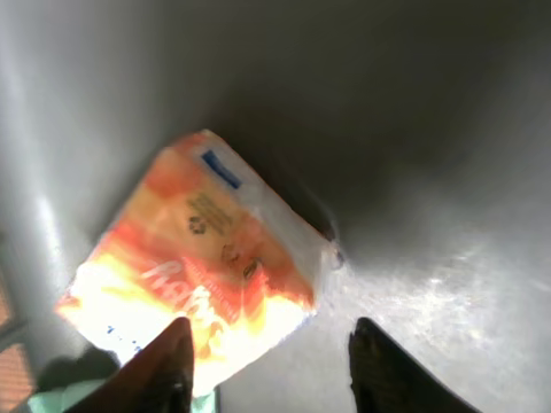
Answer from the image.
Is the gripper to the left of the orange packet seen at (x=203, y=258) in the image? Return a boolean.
False
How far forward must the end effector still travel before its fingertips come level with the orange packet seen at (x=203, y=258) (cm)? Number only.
0.7
